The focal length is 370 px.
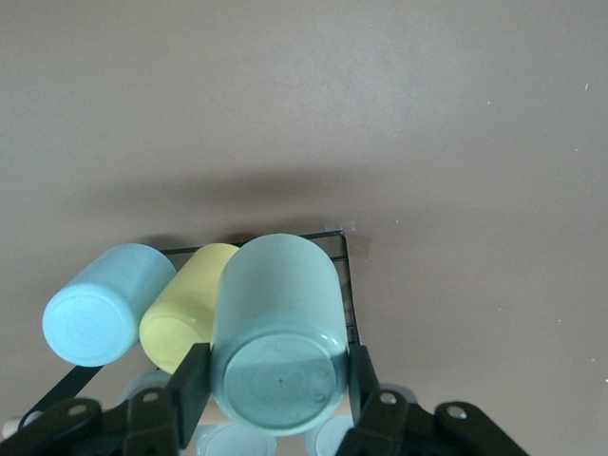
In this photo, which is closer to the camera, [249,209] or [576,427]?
[249,209]

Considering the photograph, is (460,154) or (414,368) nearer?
(460,154)

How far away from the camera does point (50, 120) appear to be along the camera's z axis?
0.35m

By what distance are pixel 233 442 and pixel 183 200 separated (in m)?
0.23

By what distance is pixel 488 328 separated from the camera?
1.319 feet

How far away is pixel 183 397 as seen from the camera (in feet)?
0.40

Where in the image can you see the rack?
[344,275]

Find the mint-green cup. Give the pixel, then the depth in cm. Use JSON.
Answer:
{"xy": [276, 342], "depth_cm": 14.1}

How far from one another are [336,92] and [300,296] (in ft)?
0.80

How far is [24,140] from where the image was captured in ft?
1.18

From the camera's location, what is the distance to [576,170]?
1.166ft

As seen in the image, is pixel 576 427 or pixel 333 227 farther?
pixel 576 427

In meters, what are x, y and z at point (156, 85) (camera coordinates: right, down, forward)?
(-0.141, -0.136, 0.343)

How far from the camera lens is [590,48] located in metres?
0.33

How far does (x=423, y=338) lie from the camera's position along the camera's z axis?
0.41 meters

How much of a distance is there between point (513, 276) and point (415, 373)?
0.499 feet

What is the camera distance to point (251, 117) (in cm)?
34.9

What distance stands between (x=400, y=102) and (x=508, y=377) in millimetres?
332

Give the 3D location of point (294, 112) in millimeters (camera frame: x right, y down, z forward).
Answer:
(-12, -110, 347)
